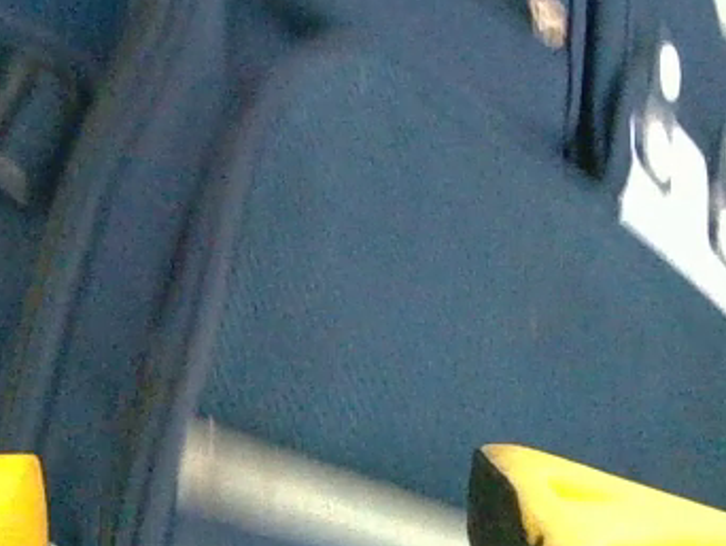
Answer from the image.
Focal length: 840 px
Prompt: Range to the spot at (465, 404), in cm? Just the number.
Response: 18.8

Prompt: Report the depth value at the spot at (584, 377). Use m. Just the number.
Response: 0.220

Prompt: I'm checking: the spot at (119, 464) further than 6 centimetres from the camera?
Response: Yes.

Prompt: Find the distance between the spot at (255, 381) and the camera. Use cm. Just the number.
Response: 15.1

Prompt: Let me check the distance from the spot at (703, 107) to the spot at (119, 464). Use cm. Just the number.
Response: 26.9

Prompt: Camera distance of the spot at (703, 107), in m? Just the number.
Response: 0.329

